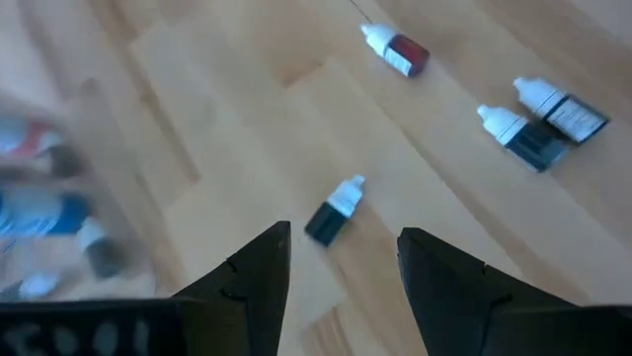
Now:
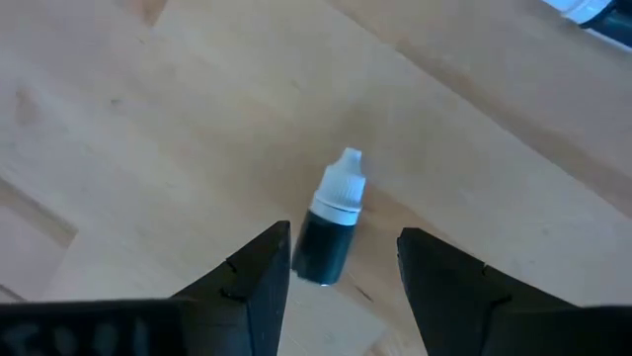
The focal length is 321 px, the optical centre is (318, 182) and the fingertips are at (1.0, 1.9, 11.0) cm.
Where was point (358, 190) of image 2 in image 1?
[356, 198]
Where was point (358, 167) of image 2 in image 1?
[360, 185]
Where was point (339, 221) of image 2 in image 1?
[340, 211]
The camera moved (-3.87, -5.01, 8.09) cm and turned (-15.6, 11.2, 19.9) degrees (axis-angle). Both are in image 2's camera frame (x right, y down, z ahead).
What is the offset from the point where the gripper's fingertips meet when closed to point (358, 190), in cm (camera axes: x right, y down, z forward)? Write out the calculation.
Match in image 1: (356, 198)
Lens distortion: small
With the camera's turn undone = (356, 198) rotated by (15.6, -11.2, -19.9) degrees = (282, 108)
Shift in y = 108 - 190 = -82 px
Pixels from centre = 108 - 182 = -74 px
Depth = (focal length × move down - pixels from centre × move ahead) / shift = (321 × (-5.01) - (-74) × 8.09) / (-82) = (-1608.21 - (-598.66)) / (-82) = -1009.55 / (-82) = 12.3 cm
Right of the camera = (x - centre x) × depth / focal length = (358 - 318) × 12.3 / 321 = 1.5 cm
Down from the camera = (y - centre y) × depth / focal length = (190 - 182) × 12.3 / 321 = 0.3 cm
From the fingertips = (right, down, depth) - fingertips = (1.5, 0.3, 12.3) - (1.0, 1.9, 11.0) = (0.5, -1.6, 1.3) cm
Between the fingers? no
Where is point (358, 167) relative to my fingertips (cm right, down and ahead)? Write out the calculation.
Match in image 1: (360, 185)
Lens distortion: small
With the camera's turn undone = (360, 185) rotated by (15.6, -11.2, -19.9) degrees = (281, 93)
Shift in x = 281 - 358 = -77 px
Pixels from centre = 281 - 318 = -37 px
Depth = (focal length × move right - pixels from centre × move ahead) / shift = (321 × (-3.87) - (-37) × 8.09) / (-77) = (-1242.27 - (-299.33)) / (-77) = -942.94 / (-77) = 12.2 cm
Right of the camera = (x - centre x) × depth / focal length = (358 - 318) × 12.2 / 321 = 1.5 cm
Down from the camera = (y - centre y) × depth / focal length = (167 - 182) × 12.2 / 321 = -0.6 cm
From the fingertips = (right, down, depth) - fingertips = (1.5, -0.6, 12.2) - (1.0, 1.9, 11.0) = (0.5, -2.5, 1.2) cm
Between the fingers? no
